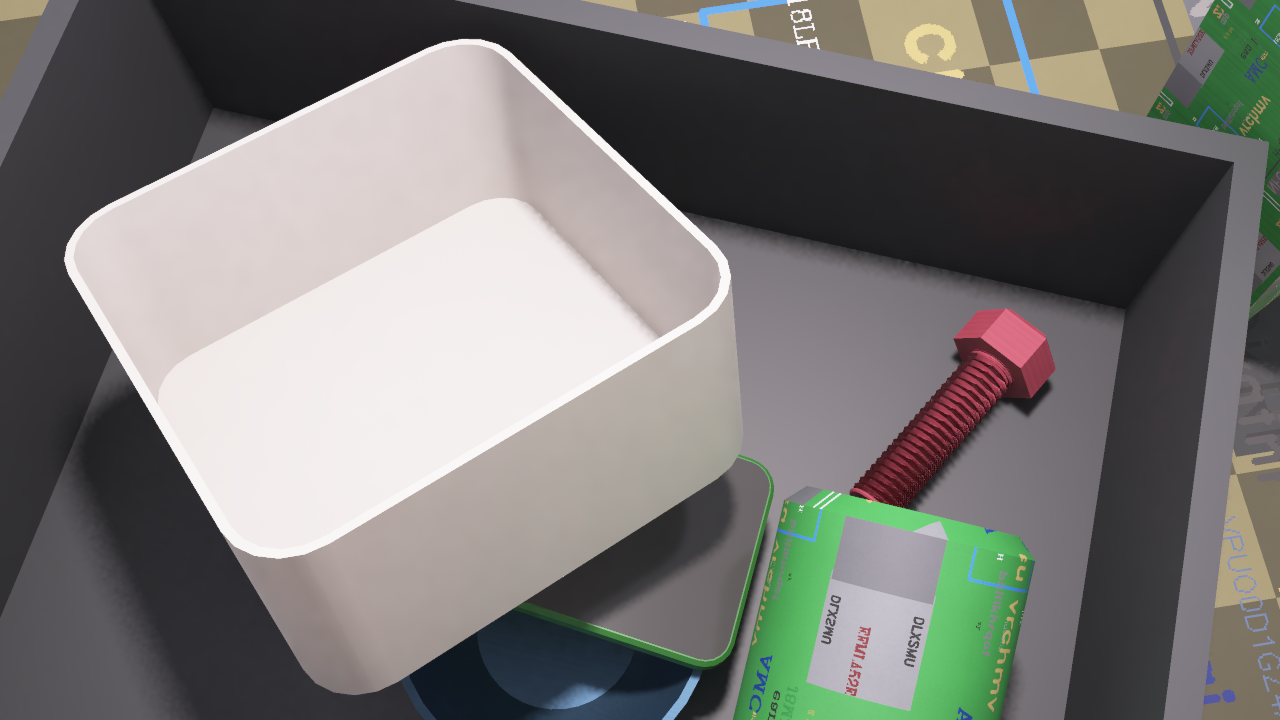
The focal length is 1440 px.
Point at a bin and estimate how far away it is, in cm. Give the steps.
Location: (415, 346)
Endpoints: (303, 109), (576, 567)
Span in the image = sqrt((576 - 303)^2 + (567 - 109)^2) = 533 px
True span ≈ 17.3 cm
Distance from the camera = focal length * true span / span in the image = 1440 * 17.3 / 533 = 46.7 cm
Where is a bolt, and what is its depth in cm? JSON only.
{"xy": [961, 403], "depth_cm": 52.5}
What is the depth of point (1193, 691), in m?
0.395
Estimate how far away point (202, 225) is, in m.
0.470
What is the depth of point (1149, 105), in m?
0.599
